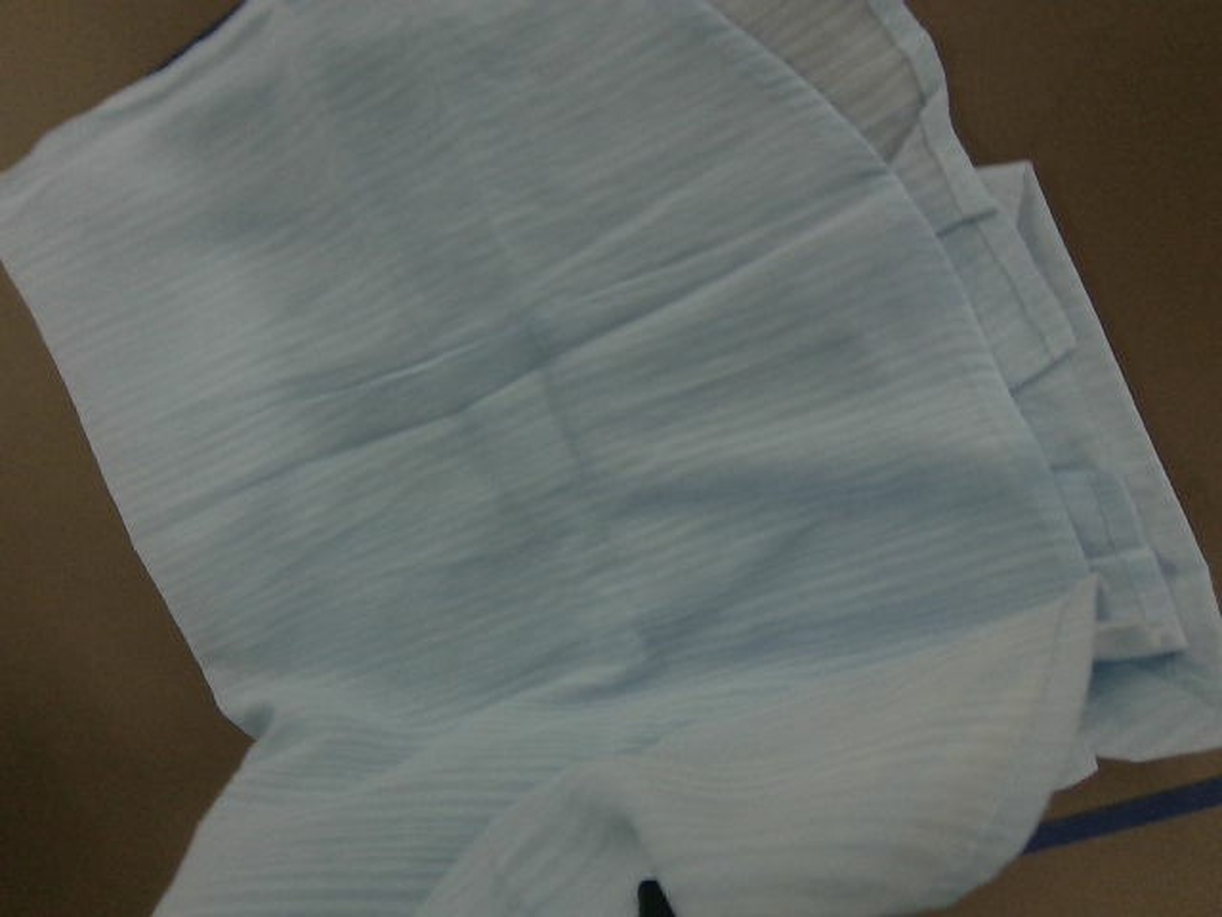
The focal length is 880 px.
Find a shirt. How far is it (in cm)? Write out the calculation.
Pixel: (575, 497)
Edges: (98, 458), (1158, 458)
Apparent span = 1158 − 98 = 1060 px
Physical span ≈ 41.0 cm
Distance from the camera = focal length × physical span ÷ apparent span = 880 × 41.0 ÷ 1060 = 34.0 cm
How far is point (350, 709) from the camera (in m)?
0.36
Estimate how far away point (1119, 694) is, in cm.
29.7
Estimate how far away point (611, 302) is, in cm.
31.4
